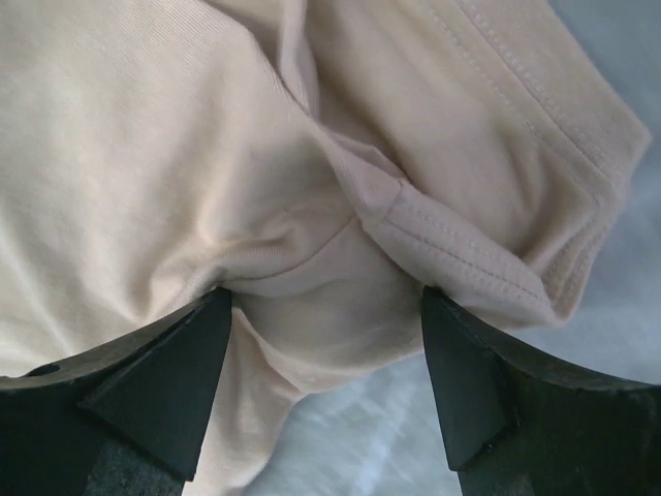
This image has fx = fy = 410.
Tell me how much more distant the surface at column 245, row 381 is than the surface at column 124, row 447. (in cm) Roughly is fine.
=> About 9 cm.
In terms of distance to the camera, which is greater: the surface at column 647, row 348 or the surface at column 555, row 182?
=> The surface at column 647, row 348 sits farther back.
Under 9 cm from the camera, the surface at column 149, row 67? True or false?
=> false
what depth is the surface at column 556, row 122 at
(in cm) Roughly is fine.
=> About 12 cm from the camera.
Tell me the distance from the viewpoint to the surface at column 349, row 99. (in cm) Roughly is fine.
=> 12 cm, roughly.
